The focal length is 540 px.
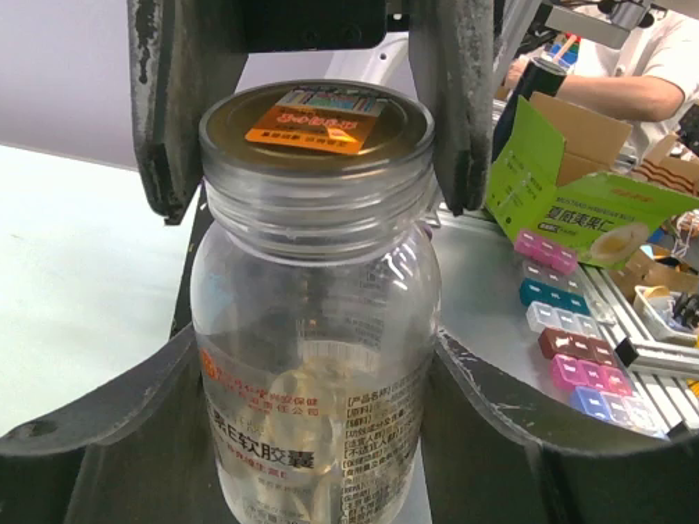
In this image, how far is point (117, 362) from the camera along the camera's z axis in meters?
0.472

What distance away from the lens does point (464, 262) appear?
0.776 metres

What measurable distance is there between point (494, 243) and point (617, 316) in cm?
20.1

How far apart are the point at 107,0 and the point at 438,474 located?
0.686m

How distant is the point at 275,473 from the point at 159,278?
19.46 inches

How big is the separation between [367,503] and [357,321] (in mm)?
45

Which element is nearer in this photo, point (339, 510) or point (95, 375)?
point (339, 510)

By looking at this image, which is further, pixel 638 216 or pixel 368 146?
pixel 638 216

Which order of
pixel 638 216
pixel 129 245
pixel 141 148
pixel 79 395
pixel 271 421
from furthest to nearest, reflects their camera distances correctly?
pixel 638 216 > pixel 129 245 > pixel 79 395 > pixel 271 421 > pixel 141 148

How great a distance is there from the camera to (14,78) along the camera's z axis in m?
0.660

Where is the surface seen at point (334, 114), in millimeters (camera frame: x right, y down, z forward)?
(-3, -27, 98)

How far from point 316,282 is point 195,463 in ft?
0.163

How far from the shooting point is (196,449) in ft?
0.372

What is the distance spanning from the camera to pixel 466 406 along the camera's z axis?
0.302ft

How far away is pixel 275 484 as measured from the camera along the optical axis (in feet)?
0.361

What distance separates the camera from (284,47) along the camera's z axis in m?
0.150

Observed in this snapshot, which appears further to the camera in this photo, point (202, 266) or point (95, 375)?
point (95, 375)

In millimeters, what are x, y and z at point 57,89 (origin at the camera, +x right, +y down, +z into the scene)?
(-378, -223, 676)

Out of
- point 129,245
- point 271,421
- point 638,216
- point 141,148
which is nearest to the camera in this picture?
point 141,148

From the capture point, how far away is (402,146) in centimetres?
8.9

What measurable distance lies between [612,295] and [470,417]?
84.2cm

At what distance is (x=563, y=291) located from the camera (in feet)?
2.490

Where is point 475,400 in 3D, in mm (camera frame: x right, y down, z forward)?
(21, 23, 90)
